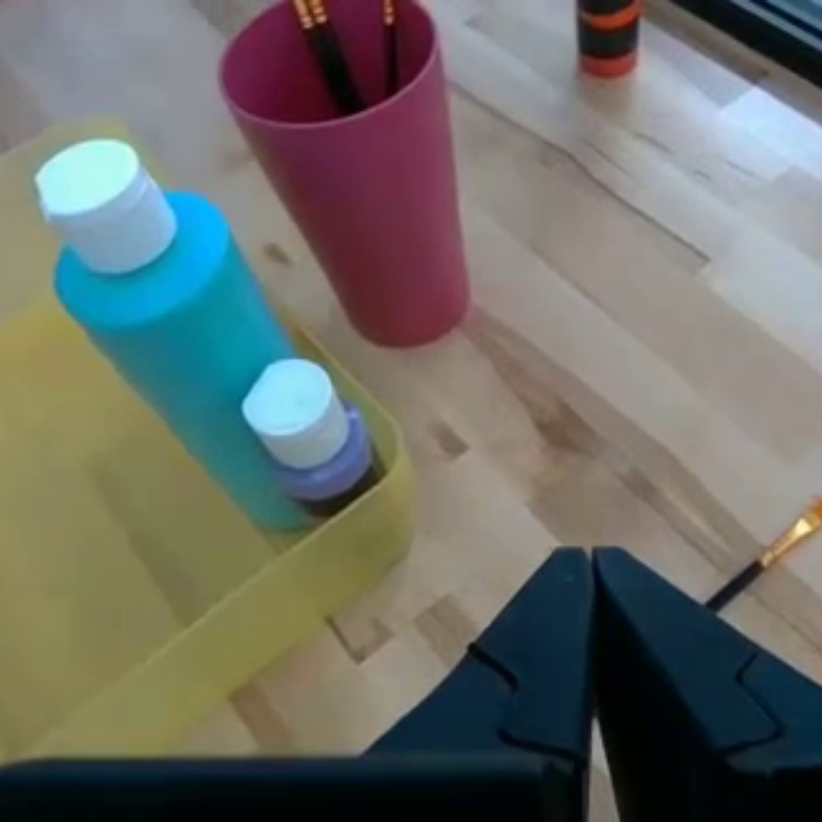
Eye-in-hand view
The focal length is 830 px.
- When you look at this photo, can you tell me which of the two, the smaller bottle near column 309, row 428 or the white cap near column 107, row 211, is positioned farther away from the camera that took it?
- The smaller bottle
- Width across the white cap near column 107, row 211, please. [mm]
- 26 millimeters
- What is the distance between the white cap near column 107, row 211 and the smaller bottle near column 309, row 428, measured point to point (mm)?
- 75 millimeters
